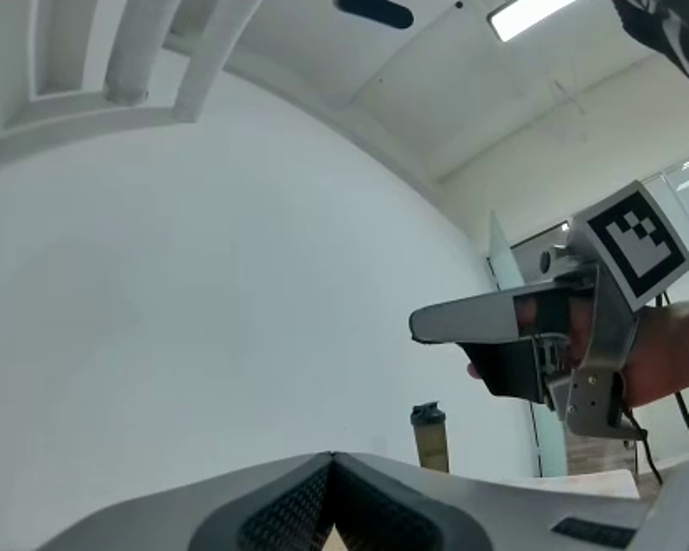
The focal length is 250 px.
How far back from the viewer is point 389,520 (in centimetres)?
5.4

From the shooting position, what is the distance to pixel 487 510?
0.144 ft

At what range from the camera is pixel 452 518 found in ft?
0.14

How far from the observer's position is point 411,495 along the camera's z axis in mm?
56

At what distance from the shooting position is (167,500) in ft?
0.15

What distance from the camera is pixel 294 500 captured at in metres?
0.06

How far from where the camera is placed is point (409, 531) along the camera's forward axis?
47mm

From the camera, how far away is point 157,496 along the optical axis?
0.150 ft
